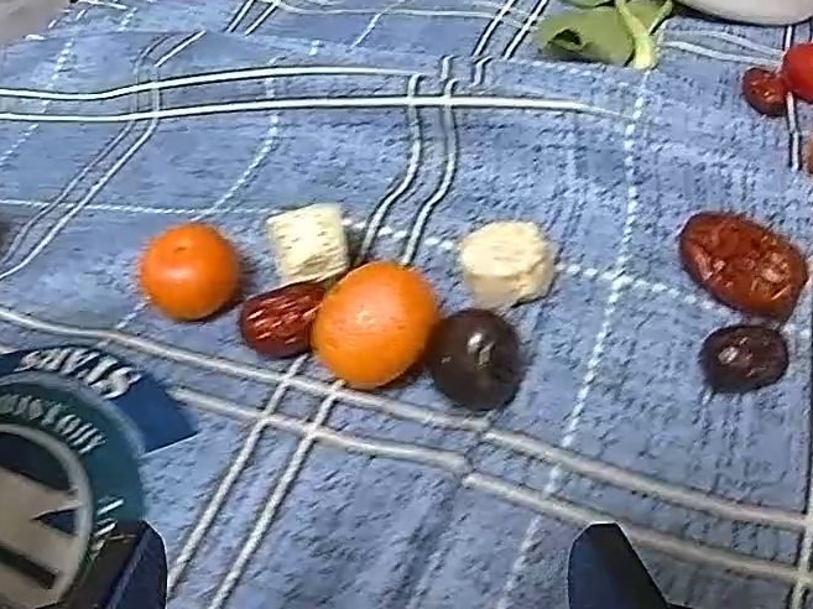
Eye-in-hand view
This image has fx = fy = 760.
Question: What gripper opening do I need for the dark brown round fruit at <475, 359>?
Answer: 1.0 inches

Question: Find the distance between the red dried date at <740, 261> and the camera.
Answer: 8.1 inches

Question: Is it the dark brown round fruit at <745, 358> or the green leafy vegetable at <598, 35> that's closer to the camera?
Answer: the dark brown round fruit

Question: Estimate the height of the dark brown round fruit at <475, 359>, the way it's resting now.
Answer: 0.9 inches

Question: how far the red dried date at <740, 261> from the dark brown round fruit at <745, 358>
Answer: 1.3 inches

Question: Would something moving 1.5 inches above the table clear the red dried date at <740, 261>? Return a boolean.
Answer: true

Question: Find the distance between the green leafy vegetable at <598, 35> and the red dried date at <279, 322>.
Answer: 9.3 inches

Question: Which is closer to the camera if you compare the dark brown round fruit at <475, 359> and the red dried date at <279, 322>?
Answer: the dark brown round fruit

